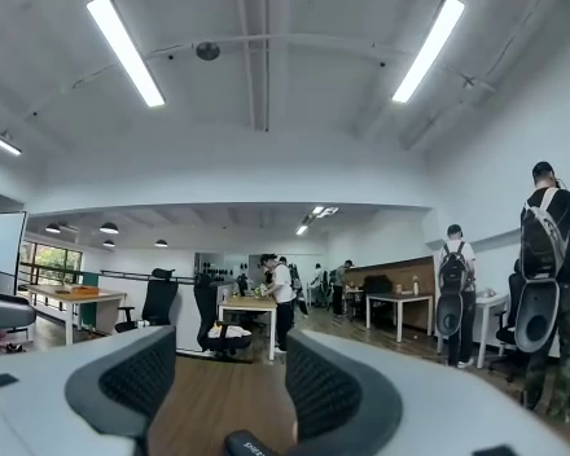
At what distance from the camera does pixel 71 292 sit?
1.350 meters

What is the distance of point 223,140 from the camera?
285.9 cm

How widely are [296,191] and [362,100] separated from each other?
164.9 cm

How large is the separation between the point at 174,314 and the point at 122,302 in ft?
2.754

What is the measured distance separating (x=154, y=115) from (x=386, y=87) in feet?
11.284

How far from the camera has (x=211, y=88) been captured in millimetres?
2206

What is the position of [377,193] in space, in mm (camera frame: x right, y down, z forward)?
(1401, -508, 2932)

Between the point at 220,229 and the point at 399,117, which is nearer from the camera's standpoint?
the point at 399,117

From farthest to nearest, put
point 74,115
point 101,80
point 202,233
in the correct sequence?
point 202,233 > point 74,115 > point 101,80

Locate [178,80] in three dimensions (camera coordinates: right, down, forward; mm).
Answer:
(-1291, -1999, 1971)

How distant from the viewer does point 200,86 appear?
2128 mm

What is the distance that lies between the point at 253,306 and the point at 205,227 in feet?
12.239

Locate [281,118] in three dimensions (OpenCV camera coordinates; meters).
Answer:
(0.010, -1.646, 2.776)

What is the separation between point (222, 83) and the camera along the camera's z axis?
215.7 centimetres

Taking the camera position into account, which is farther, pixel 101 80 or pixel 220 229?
pixel 220 229

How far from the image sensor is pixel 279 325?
2.846 metres

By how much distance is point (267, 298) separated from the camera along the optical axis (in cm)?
319.4

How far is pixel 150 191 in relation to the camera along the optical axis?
2536 mm

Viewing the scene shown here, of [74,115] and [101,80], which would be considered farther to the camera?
[74,115]

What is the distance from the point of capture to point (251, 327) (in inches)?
154.79

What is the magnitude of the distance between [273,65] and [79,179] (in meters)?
3.994

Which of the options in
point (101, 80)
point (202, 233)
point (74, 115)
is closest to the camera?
point (101, 80)

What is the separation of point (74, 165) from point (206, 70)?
3.461m
